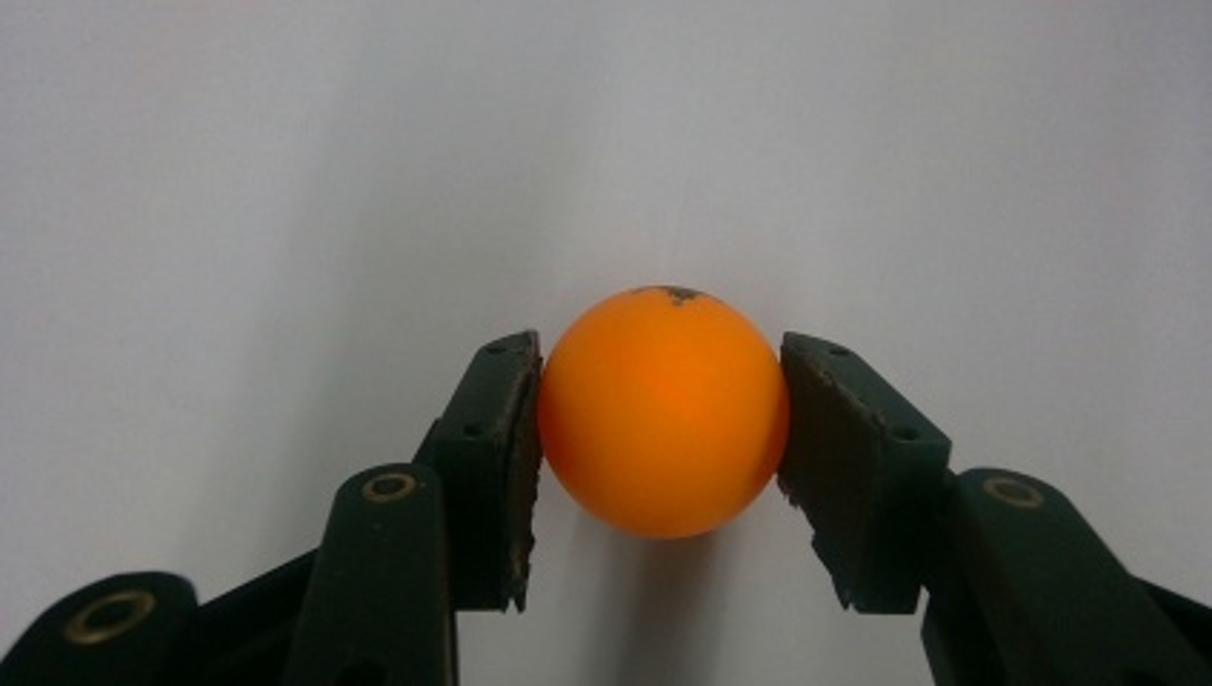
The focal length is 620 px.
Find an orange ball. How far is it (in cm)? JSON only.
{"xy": [661, 413], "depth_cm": 7.7}
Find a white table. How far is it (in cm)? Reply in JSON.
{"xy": [287, 172], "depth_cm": 16.6}
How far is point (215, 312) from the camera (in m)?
0.160
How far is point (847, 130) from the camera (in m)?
0.151
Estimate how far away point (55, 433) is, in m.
0.158
